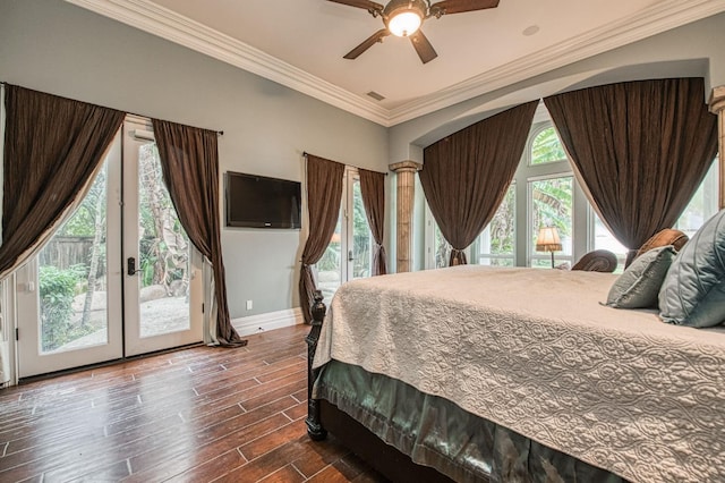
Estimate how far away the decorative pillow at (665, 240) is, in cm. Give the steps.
Edges: (641, 246), (688, 240)
Real span ≈ 28.4 cm
Span in pixels = √((688 - 641)² + (246 - 240)²) = 47 px
Focal length ≈ 310 px
Distance = focal length · real span / span in pixels = 310 · 28.4 / 47 = 187.3 cm
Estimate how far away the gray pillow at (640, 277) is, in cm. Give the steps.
Edges: (605, 304), (673, 246)
Real span ≈ 33.2 cm
Span in pixels = √((673 - 605)² + (304 - 246)²) = 89 px
Distance = focal length · real span / span in pixels = 310 · 33.2 / 89 = 115.6 cm
